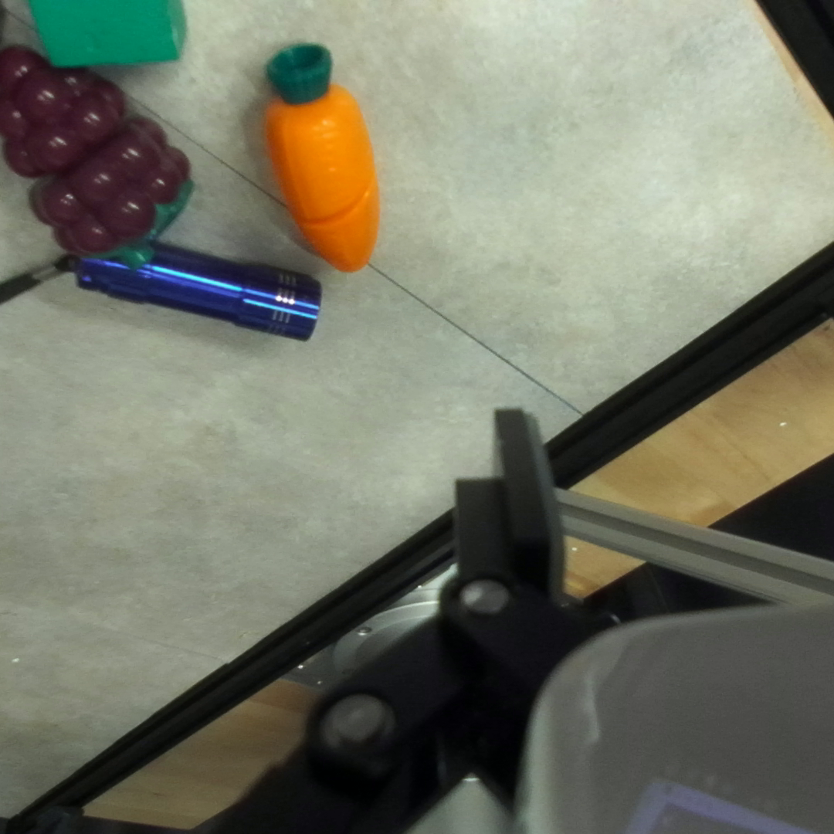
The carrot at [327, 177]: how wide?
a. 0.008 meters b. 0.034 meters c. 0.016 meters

b

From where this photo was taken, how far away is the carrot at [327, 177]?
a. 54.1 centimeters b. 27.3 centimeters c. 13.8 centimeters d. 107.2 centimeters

b

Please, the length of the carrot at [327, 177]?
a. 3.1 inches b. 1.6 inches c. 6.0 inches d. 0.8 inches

a

